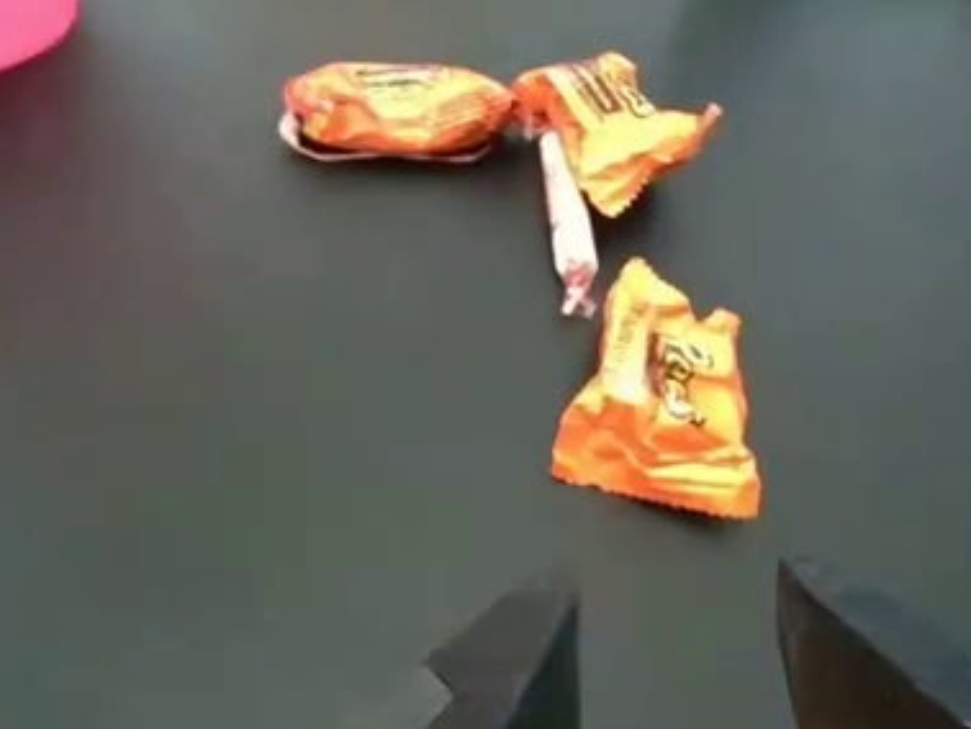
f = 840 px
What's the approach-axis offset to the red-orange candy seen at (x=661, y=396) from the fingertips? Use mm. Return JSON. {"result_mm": 103}
